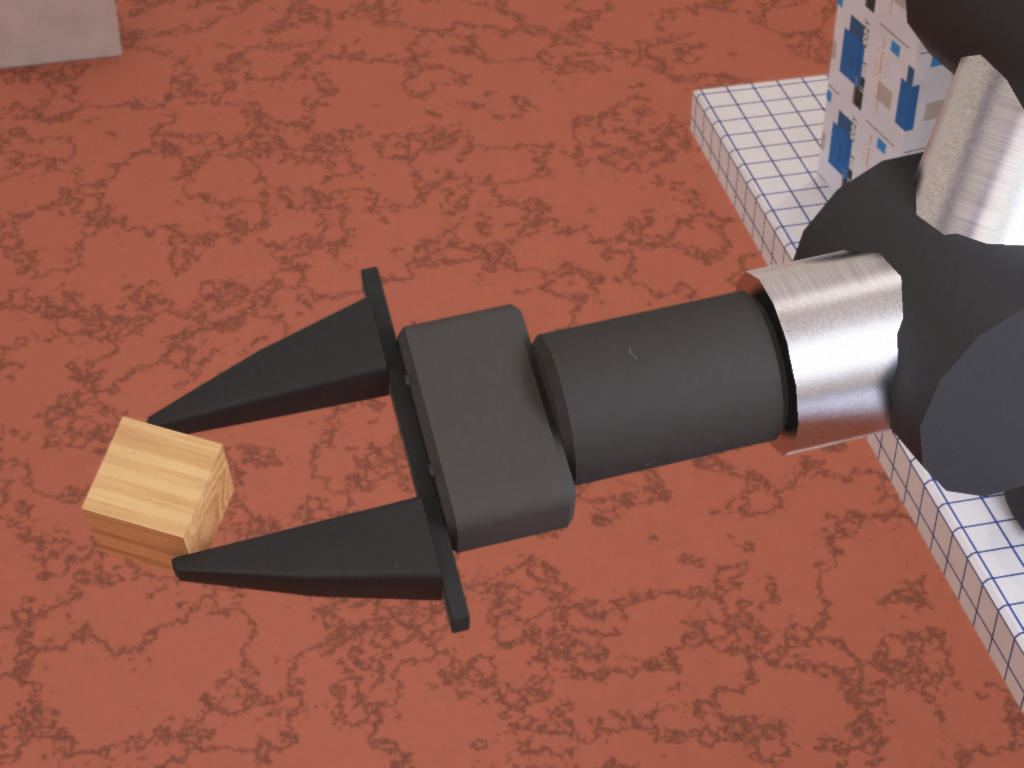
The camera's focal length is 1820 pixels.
further back: the surface at (907, 124) or the block at (158, 494)	the surface at (907, 124)
further back: the surface at (378, 282) or the surface at (656, 599)	the surface at (656, 599)
further back: the surface at (643, 505) or the surface at (451, 586)	the surface at (643, 505)
further back: the surface at (818, 650) or the surface at (922, 36)	the surface at (818, 650)
measured distance the block at (158, 494) to the surface at (643, 505)	1500 mm
